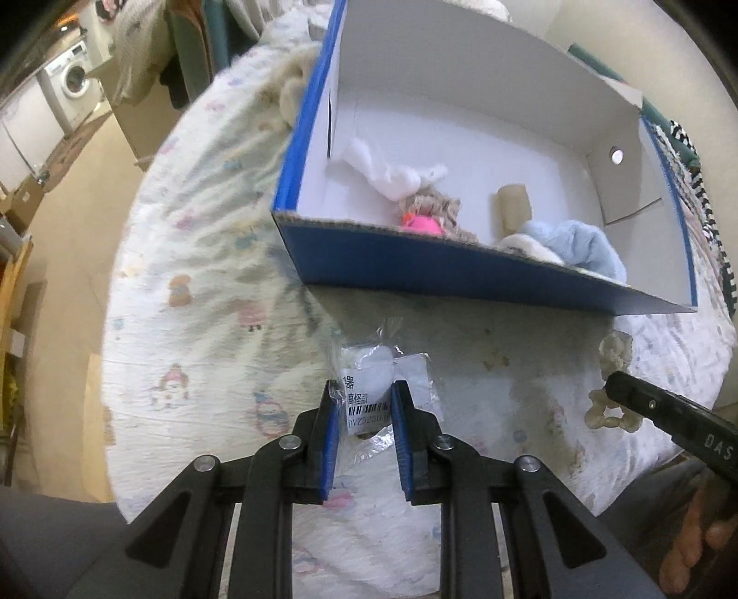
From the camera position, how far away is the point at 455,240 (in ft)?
0.29

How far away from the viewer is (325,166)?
20.5cm

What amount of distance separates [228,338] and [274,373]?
0.04 meters

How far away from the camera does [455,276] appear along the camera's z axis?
13.8cm

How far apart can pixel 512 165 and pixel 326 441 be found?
292mm

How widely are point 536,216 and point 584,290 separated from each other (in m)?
0.14

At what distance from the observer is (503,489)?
6.2cm

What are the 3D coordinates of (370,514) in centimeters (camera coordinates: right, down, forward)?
(0.3, 12.1, 14.0)

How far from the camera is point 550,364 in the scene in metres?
0.20

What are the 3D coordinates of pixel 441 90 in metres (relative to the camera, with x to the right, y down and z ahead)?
(0.078, -0.232, 0.220)

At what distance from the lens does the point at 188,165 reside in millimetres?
211

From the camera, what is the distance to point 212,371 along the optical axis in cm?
16.2

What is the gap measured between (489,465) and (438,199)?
7.58 inches

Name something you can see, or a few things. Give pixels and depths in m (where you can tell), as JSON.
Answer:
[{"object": "tan roll", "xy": [512, 207], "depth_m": 0.211}, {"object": "barcode label", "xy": [369, 392], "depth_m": 0.116}, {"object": "white plush", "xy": [392, 177], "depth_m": 0.189}, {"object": "washing machine", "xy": [69, 83]}, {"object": "light blue plush", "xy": [581, 249], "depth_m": 0.165}, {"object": "blue cardboard box", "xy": [415, 272]}]

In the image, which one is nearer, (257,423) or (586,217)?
(257,423)

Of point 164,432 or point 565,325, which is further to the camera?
point 565,325

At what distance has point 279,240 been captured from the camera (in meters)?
0.20

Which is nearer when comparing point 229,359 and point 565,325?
point 229,359
